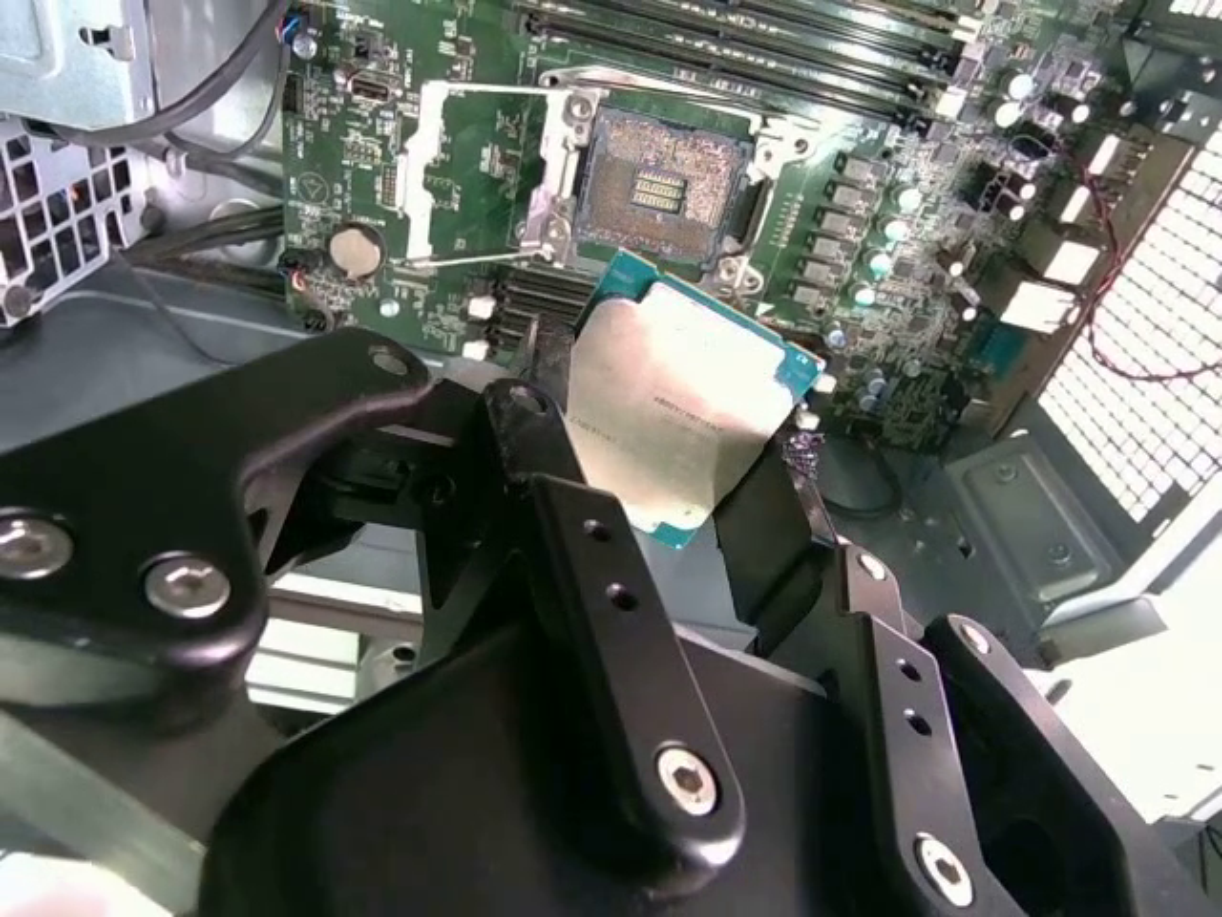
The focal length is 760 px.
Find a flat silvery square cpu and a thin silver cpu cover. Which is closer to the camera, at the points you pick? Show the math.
Flat silvery square cpu: pixel (674, 411), depth: about 14.4 cm
Thin silver cpu cover: pixel (554, 153), depth: about 27.4 cm
Compare the depths: 14.4 < 27.4
Closer to the camera: flat silvery square cpu
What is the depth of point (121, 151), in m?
0.290
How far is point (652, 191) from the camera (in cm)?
28.8
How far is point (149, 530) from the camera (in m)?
0.064
